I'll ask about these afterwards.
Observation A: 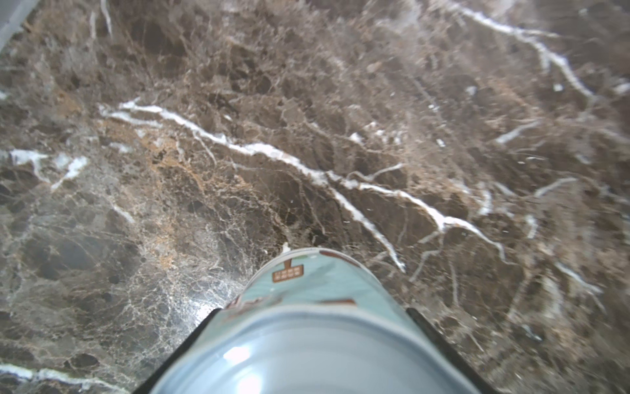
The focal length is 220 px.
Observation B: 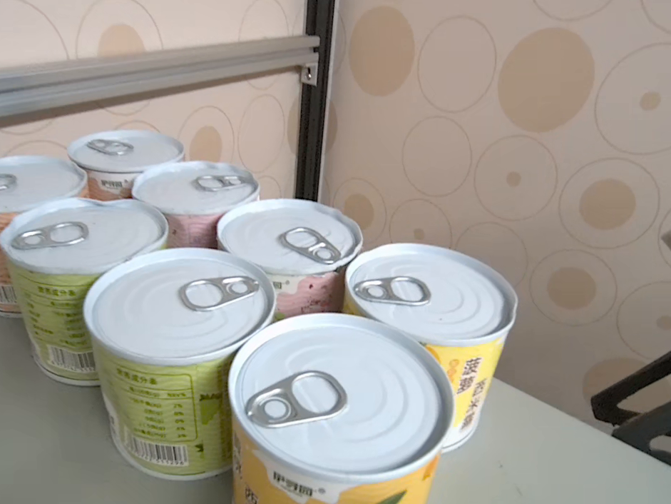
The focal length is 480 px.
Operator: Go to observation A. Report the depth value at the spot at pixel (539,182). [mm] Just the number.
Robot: 184
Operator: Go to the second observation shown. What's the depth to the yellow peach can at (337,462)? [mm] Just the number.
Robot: 131
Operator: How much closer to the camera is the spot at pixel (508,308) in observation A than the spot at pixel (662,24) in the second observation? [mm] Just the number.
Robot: 371
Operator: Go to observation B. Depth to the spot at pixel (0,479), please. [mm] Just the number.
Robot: 175
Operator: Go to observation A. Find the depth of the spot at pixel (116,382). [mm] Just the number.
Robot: 142
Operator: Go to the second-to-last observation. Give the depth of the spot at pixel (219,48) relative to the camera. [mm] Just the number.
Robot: 159
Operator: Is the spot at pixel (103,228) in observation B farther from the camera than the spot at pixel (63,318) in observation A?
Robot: Yep
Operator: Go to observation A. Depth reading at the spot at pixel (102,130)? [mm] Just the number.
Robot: 148
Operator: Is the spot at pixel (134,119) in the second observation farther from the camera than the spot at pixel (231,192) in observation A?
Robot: Yep
